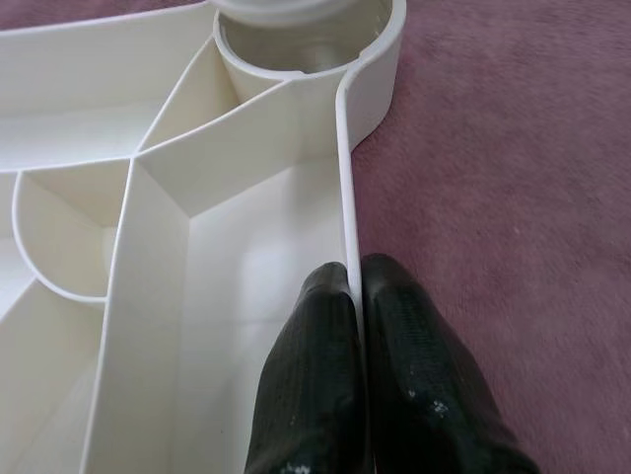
(1) Between pixel column 552, row 108 and pixel column 562, row 327, which is further from where the shot was taken? Answer in a sentence.
Solution: Pixel column 552, row 108 is further.
(2) So how far is pixel column 493, row 212 from pixel column 198, row 137? Tell me briefly.
Solution: Roughly 10.5 centimeters in a straight line.
(3) depth from camera for pixel column 198, row 137
Tell me briefly.
Solution: Maybe 13.7 centimeters.
(4) what depth is pixel column 493, row 212 at
Answer in a sentence.
Solution: Pixel column 493, row 212 sits about 14.1 centimeters away.
(5) Estimate depth: pixel column 582, row 167. Tell me briefly.
Solution: Maybe 14.2 centimeters.
